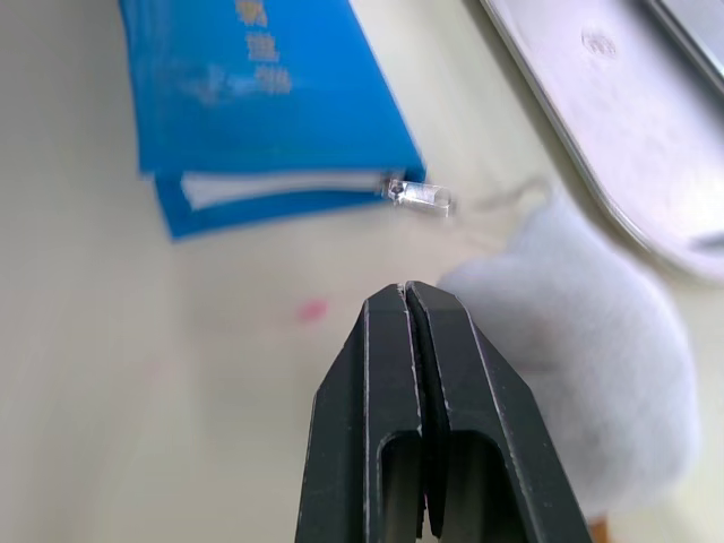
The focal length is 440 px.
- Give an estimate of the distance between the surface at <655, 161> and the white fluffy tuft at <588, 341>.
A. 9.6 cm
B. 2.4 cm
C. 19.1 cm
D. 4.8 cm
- C
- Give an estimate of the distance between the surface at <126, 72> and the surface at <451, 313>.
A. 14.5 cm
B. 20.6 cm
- A
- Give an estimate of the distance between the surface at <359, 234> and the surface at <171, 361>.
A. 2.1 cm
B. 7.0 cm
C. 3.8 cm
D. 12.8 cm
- B
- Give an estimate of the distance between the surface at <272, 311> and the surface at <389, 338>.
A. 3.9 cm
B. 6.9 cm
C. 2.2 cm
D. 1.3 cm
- B
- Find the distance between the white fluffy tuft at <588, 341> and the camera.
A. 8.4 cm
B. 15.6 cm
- A
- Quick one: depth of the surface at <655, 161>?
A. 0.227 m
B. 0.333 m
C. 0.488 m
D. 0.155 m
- A
